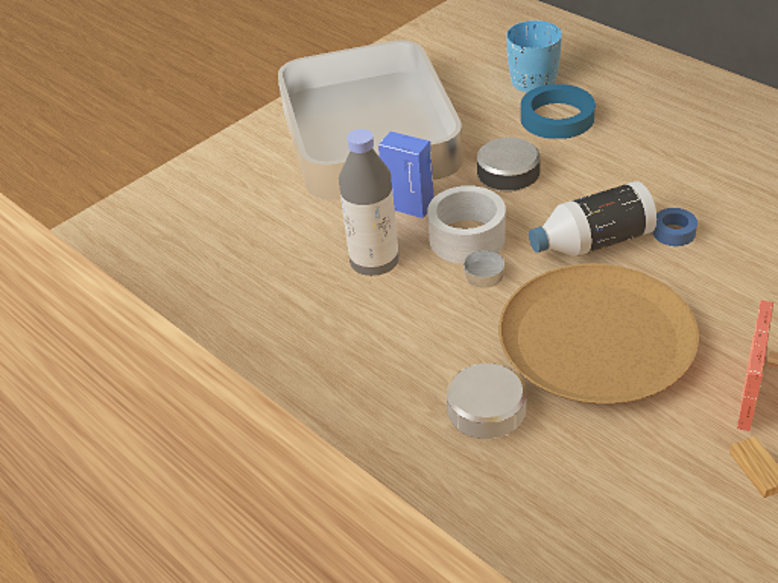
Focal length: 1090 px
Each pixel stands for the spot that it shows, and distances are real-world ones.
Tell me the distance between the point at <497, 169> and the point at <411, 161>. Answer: 13.3 centimetres.
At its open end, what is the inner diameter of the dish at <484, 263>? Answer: 4.8 centimetres.
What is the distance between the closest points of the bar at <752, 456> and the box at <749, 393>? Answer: 1.6 centimetres.
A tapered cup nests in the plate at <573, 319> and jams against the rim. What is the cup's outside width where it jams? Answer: 21.7 centimetres.
